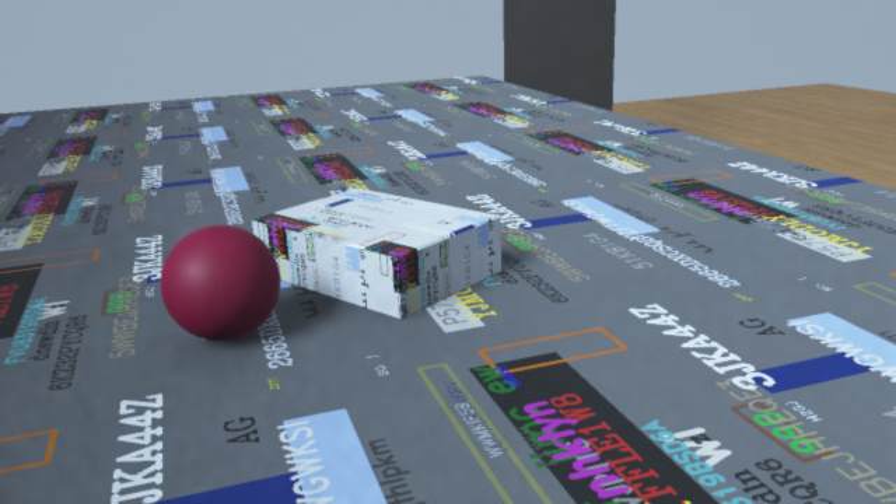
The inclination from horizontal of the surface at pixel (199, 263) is 51 degrees.
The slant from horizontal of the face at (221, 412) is 0 degrees.
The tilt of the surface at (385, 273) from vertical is 0 degrees.
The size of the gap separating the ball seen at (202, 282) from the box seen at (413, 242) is 1.0 in.
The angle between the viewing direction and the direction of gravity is 71 degrees.
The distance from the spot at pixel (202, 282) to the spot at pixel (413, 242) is 3.0 in.
